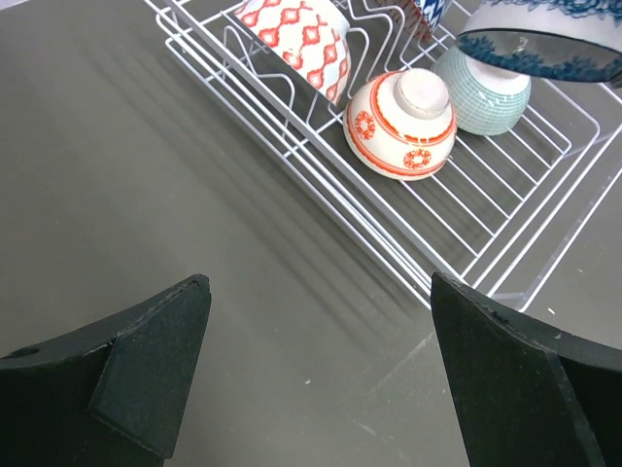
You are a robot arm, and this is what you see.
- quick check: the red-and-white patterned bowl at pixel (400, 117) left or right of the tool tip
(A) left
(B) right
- B
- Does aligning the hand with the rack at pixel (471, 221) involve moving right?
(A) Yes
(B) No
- A
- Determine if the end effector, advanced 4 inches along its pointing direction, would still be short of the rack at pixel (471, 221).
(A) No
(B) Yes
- B
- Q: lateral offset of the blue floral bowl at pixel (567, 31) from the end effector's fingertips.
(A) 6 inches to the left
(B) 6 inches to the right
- B
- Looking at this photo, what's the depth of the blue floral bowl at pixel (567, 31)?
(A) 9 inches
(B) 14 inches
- A
